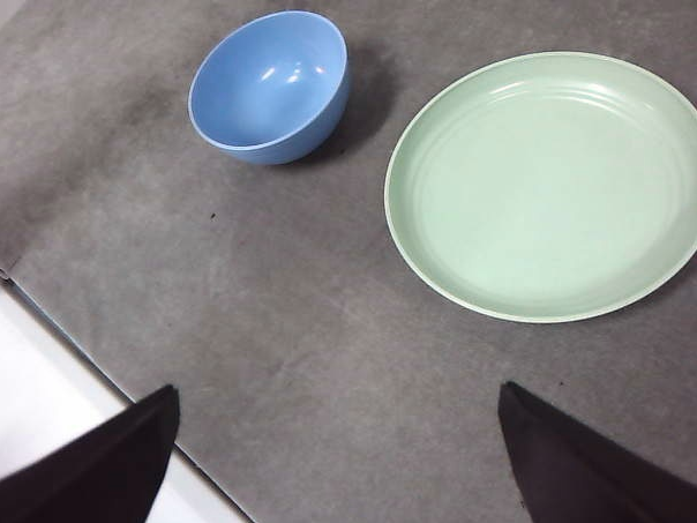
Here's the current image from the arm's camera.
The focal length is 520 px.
jaw alignment to the green plate at pixel (548,185)	right 142 mm and up 1 mm
lens-to-green plate at pixel (548,185) distance	354 mm
